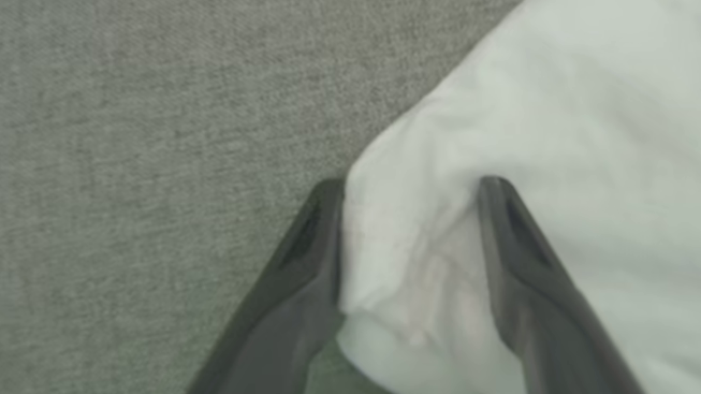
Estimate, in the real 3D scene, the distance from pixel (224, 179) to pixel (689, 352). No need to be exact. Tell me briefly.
Just about 4 in.

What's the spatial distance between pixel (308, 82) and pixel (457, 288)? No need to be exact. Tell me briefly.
Roughly 2 in in a straight line.

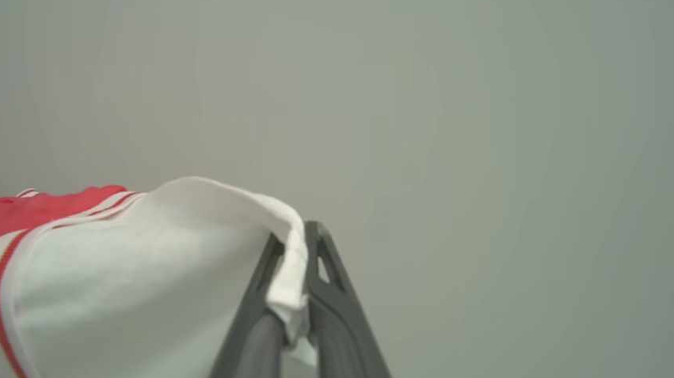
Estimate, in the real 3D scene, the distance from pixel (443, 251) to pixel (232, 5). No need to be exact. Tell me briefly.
Just about 9 in.

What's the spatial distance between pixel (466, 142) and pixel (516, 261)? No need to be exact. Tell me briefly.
Roughly 4 in in a straight line.

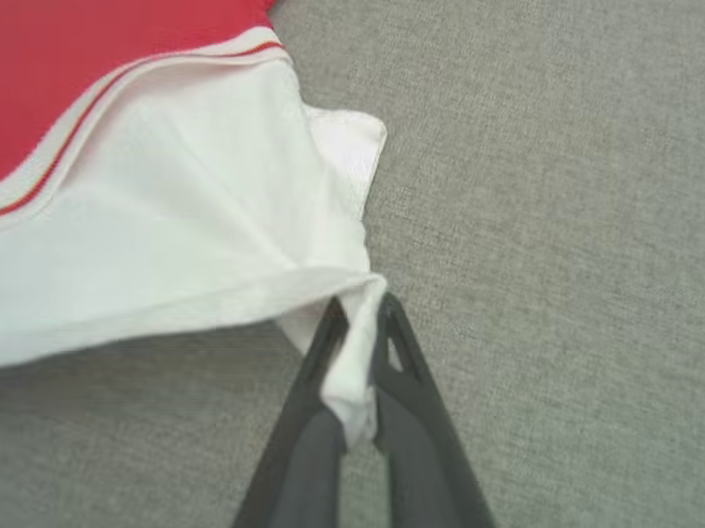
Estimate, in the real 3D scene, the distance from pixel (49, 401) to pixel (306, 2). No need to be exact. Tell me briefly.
Just about 7 in.

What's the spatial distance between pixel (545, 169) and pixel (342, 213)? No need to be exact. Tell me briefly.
Roughly 3 in in a straight line.

